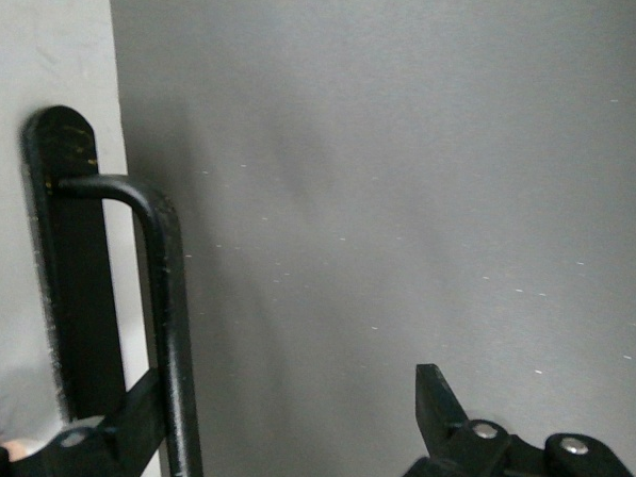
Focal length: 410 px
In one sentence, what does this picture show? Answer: A close view from a gripper shows a black bar handle on a pale surface at the left, a plain grey surface behind, and black gripper fingers at the bottom.
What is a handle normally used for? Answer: Gripping to pull or push something
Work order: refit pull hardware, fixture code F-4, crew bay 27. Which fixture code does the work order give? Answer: F-4
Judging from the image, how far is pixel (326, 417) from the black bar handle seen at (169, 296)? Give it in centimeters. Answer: 21.5
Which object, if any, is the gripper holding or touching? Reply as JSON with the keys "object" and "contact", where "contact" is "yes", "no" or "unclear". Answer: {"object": "handle", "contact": "unclear"}
